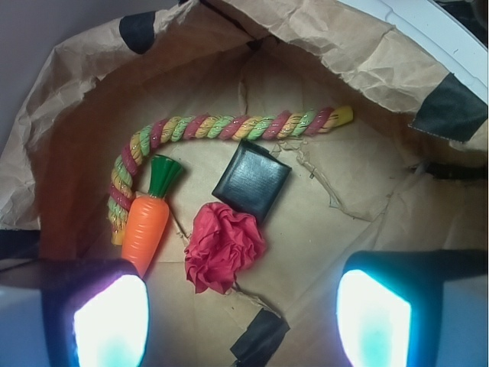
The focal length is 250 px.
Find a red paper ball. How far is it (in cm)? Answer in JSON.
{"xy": [224, 246], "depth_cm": 16.4}
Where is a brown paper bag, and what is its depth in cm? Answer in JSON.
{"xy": [367, 61], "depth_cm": 9.2}
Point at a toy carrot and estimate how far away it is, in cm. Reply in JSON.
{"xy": [144, 225], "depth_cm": 18.9}
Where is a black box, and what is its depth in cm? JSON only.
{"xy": [252, 179], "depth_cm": 17.8}
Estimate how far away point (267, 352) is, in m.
0.187
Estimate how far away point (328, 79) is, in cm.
18.2
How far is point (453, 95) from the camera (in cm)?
8.1
